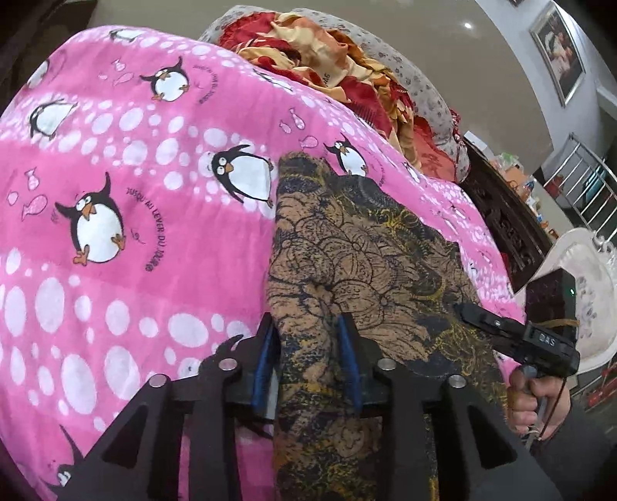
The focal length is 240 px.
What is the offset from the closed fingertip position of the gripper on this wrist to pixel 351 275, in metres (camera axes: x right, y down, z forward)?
(0.024, -0.025, 0.001)

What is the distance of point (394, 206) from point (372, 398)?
0.559 feet

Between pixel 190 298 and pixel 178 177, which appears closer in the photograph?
pixel 190 298

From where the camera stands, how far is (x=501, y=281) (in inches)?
14.90

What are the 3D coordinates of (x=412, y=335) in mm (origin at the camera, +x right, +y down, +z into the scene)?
(62, 47, 127)

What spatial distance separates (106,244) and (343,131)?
247mm

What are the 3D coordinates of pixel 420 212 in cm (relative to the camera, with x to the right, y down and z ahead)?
(13.4, -5.4, 25.8)

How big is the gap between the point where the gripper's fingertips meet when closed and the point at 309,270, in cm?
3.2

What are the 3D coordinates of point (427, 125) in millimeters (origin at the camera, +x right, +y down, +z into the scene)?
(505, -561, 805)

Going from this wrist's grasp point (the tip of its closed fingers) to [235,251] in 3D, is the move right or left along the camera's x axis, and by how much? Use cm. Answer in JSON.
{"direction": "left", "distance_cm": 4.2}

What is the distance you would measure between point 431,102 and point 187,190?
106.4 centimetres

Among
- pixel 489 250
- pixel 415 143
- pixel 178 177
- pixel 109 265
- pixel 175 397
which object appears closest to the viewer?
pixel 175 397

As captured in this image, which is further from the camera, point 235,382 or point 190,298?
point 190,298

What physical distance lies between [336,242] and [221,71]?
0.606 ft

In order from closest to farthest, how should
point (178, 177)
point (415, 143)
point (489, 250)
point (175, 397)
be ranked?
1. point (175, 397)
2. point (178, 177)
3. point (489, 250)
4. point (415, 143)

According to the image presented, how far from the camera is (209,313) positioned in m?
0.11

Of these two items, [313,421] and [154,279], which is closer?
[313,421]

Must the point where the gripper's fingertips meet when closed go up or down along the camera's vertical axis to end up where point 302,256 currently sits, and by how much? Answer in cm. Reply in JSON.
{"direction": "up", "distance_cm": 3.5}

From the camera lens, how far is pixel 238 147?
0.534 ft

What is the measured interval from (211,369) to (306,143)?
0.642ft

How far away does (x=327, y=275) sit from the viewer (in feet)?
0.39

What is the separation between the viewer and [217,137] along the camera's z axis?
0.502 ft

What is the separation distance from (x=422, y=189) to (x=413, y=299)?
0.970 feet

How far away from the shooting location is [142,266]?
97mm

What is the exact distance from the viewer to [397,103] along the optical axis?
0.65 meters

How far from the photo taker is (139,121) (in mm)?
118

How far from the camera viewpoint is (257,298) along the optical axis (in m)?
0.13
